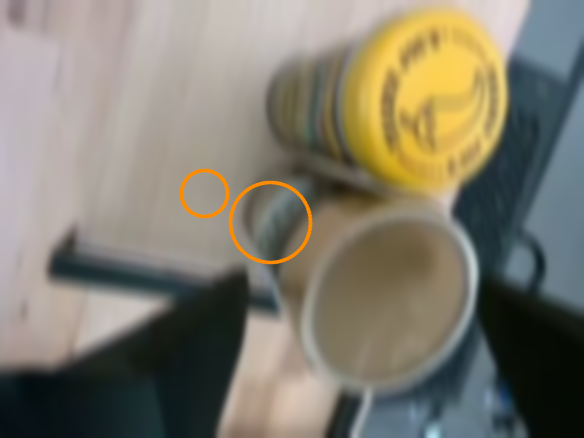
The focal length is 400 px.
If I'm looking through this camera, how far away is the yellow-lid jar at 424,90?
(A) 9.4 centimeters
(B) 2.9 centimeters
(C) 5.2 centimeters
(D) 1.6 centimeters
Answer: A
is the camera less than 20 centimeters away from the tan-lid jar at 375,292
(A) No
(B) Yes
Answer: B
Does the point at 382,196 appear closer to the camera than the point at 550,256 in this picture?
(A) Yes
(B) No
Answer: A
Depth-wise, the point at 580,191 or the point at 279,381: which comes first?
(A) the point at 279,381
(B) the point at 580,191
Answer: A
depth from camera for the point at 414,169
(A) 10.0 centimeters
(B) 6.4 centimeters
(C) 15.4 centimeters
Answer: A
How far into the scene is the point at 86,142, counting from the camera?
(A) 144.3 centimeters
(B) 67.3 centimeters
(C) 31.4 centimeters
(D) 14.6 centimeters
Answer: C
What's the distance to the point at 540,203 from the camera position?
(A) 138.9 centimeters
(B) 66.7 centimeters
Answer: A
